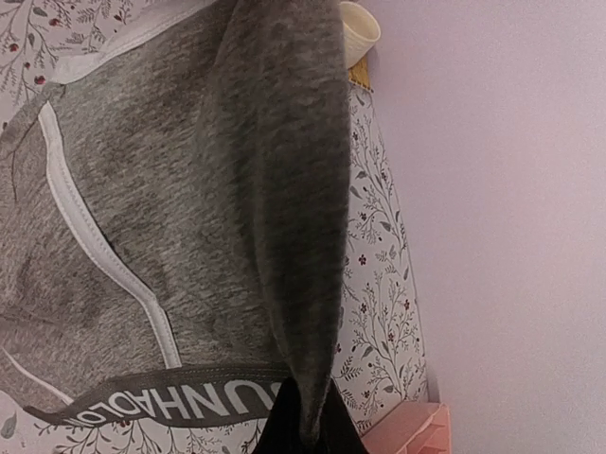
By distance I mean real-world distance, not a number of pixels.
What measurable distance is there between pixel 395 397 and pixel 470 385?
154 mm

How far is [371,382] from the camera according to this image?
45.5cm

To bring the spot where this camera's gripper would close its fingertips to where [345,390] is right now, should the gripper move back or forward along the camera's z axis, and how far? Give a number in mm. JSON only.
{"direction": "forward", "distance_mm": 324}

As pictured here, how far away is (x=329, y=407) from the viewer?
72 millimetres

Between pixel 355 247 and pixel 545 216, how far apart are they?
0.305 metres

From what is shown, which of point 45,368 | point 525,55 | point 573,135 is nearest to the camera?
point 45,368

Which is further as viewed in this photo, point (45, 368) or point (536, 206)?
point (536, 206)

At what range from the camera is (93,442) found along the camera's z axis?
203mm

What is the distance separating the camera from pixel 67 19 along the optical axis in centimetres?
24.3

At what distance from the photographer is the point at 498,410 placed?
0.453 meters

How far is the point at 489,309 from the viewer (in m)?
0.473

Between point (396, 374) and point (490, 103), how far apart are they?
47.9 cm

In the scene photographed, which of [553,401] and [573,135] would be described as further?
[553,401]

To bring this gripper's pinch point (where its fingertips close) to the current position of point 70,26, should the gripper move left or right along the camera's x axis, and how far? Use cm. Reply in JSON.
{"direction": "left", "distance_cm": 26.2}

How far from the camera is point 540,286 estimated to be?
406mm

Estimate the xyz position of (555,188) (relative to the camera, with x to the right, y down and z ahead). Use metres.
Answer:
(0.373, -0.054, 0.379)

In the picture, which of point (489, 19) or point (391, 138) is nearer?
point (489, 19)

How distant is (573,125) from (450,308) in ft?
1.229

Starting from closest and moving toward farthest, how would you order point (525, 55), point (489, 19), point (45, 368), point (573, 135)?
1. point (45, 368)
2. point (573, 135)
3. point (525, 55)
4. point (489, 19)

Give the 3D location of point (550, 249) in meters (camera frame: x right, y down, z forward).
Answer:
(0.374, 0.037, 0.391)

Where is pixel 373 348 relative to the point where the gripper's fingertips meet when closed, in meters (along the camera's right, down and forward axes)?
(0.106, 0.141, 0.378)

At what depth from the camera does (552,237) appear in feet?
1.274

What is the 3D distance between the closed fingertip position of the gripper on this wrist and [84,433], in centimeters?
26.5

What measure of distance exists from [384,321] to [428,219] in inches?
7.69

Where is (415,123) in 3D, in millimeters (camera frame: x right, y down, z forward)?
(201, -185, 544)

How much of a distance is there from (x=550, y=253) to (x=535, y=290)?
64 millimetres

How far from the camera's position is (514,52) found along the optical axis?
38.8cm
